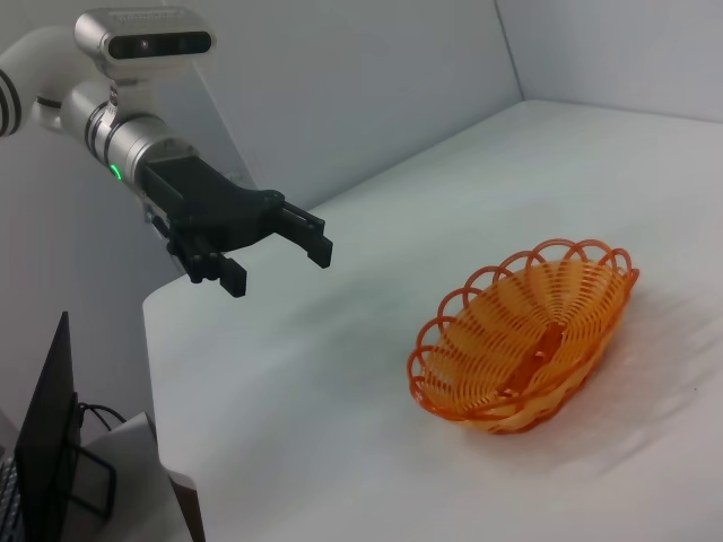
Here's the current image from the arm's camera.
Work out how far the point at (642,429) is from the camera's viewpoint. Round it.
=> 38 cm
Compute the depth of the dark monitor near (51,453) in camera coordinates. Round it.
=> 85 cm
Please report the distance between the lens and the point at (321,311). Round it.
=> 66 cm
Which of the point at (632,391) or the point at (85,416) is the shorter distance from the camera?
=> The point at (632,391)
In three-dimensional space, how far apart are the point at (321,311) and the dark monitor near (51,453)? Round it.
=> 43 cm
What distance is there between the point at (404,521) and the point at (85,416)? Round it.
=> 98 cm
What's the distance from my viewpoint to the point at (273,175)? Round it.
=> 93 cm
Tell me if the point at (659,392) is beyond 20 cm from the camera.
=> Yes
